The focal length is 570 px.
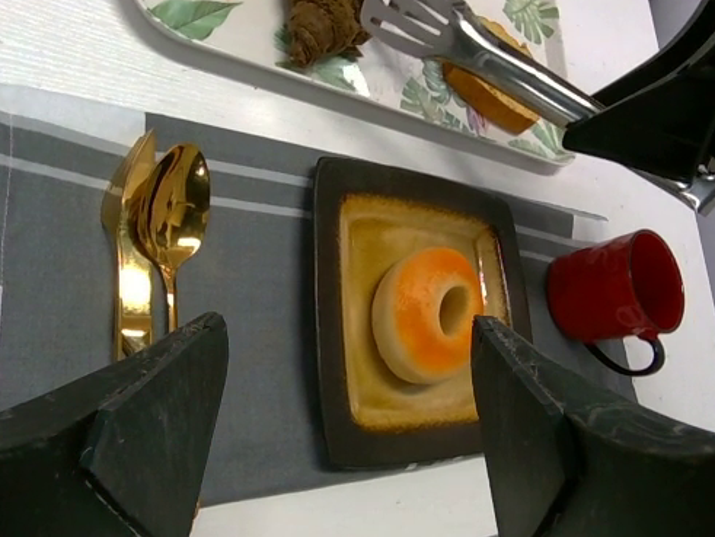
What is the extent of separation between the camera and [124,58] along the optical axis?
1.098 feet

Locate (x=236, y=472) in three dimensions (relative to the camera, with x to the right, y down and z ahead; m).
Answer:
(-0.066, 0.112, 0.315)

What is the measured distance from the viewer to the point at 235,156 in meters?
0.357

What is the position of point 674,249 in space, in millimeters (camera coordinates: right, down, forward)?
(395, -24, 699)

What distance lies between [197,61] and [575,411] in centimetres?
34.5

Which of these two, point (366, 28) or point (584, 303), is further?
point (584, 303)

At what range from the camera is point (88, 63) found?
12.68 inches

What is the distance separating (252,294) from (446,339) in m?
0.127

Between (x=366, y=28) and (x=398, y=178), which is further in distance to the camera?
(x=398, y=178)

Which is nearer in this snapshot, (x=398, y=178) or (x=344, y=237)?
(x=344, y=237)

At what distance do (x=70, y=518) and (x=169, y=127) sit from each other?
297mm

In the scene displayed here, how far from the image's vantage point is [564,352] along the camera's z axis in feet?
1.671

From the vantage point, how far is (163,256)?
0.311 metres

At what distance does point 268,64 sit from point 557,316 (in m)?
0.325

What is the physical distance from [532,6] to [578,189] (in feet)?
0.685

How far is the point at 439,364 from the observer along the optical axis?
0.367 metres

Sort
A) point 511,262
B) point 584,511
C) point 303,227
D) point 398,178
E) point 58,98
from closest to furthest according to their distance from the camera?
point 584,511, point 58,98, point 303,227, point 398,178, point 511,262

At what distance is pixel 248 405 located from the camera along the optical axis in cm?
32.6

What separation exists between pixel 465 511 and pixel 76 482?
0.386 m

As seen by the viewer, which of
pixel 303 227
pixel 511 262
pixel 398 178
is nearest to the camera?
pixel 303 227

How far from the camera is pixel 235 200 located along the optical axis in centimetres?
35.1

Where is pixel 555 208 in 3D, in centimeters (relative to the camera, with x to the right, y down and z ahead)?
(19.1, -5.7, 54.5)

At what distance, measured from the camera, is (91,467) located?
78 mm
